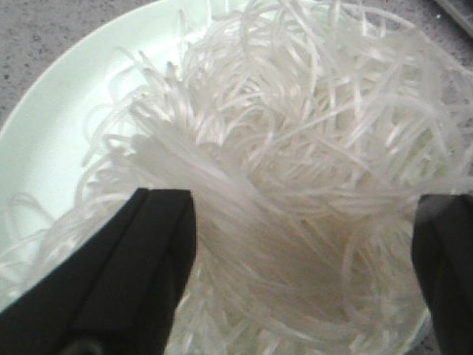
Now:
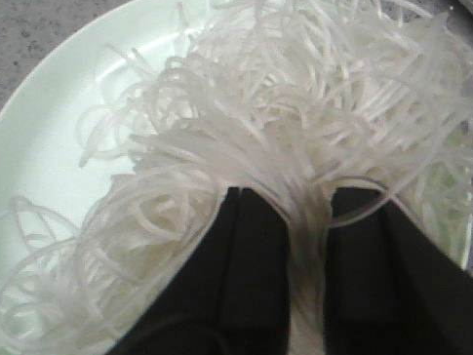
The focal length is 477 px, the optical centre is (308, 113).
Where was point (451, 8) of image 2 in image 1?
[438, 16]
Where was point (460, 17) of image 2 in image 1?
[447, 25]
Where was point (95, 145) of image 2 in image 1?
[99, 142]
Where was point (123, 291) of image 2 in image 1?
hidden
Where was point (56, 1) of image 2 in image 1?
[65, 7]
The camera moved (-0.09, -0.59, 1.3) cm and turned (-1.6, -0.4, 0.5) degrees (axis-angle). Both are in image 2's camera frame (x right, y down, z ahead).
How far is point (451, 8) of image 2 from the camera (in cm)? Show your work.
In image 1: (438, 16)
Lens distortion: small
Without the rotation = (438, 16) rotated by (1.6, 0.4, -0.5) degrees = (441, 1)
Parallax in x = 441 - 451 = -10 px
Pixels from centre = 441 - 308 = 133 px
Depth = (focal length · move right - pixels from centre · move ahead) / parallax = (477 · (-0.09) - 133 · 1.3) / (-10) = (-42.93 - 172.9) / (-10) = -215.83 / (-10) = 21.6 cm
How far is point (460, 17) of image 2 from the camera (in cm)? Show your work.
In image 1: (447, 25)
Lens distortion: small
Without the rotation = (447, 25) rotated by (1.6, 0.4, -0.5) degrees = (451, 10)
Parallax in x = 451 - 460 = -9 px, too small to triangulate
Depth ≈ 22.3 cm
